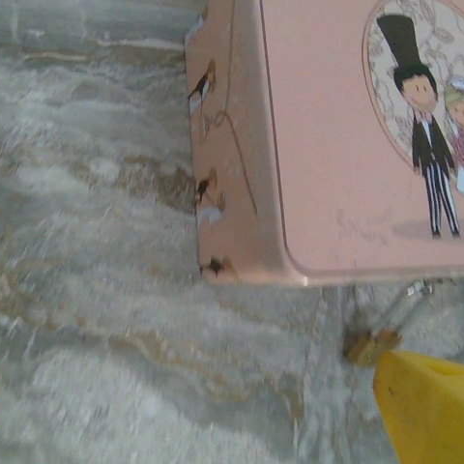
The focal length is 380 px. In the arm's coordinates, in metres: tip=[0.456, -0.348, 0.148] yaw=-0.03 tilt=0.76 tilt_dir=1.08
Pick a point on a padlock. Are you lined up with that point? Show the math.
Padlock: at (373, 345)
Where the gripper would land if it went straight down: (94, 344)
Gap right in the picture ≈ 0.175 m
Gap up in the picture ≈ -0.005 m
Picture right, in the arm's axes = (cos(yaw), sin(yaw)) = (cos(-0.03), sin(-0.03)) = (1.000, -0.030)
Picture up, in the arm's axes = (-sin(yaw), cos(yaw)) = (0.030, 1.000)
Move = gap right × picture right + gap up × picture up = 0.175 × (1.000, -0.030) + (-0.005) × (0.030, 1.000) = (0.175, -0.010) m
Goal = tip + move = (0.456, -0.348) + (0.175, -0.010) = (0.631, -0.358) m
Length of the move = √(0.175² + (-0.010)²) = 0.175 m
Lined up (within 0.02 m)? 0.175 ≥ 0.02, so no
